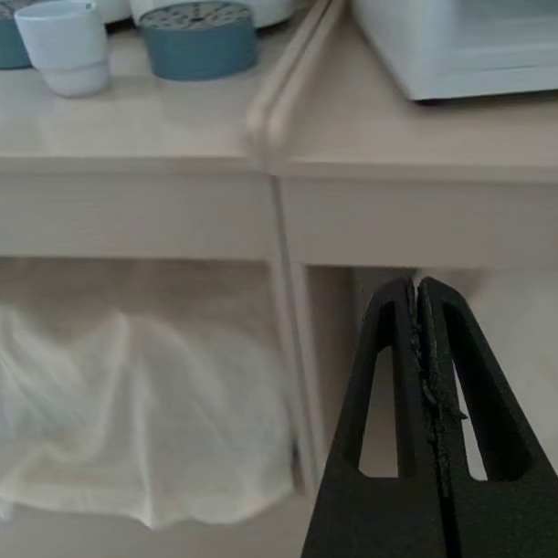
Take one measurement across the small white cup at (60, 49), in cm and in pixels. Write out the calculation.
True size ≈ 7.4 cm
Edges: (30, 61), (105, 32)
Apparent size = sqrt((105 - 30)^2 + (61 - 32)^2) = 80 px
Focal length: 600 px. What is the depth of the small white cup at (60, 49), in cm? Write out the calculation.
Depth = focal length * true size / apparent size = 600 * 7.4 / 80 = 55.5 cm
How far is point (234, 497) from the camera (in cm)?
78.5
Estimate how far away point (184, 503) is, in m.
0.789
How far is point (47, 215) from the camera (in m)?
0.513
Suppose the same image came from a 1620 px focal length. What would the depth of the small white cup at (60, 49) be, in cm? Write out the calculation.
Depth = focal length * true size / apparent size = 1620 * 7.4 / 80 = 149.8 cm
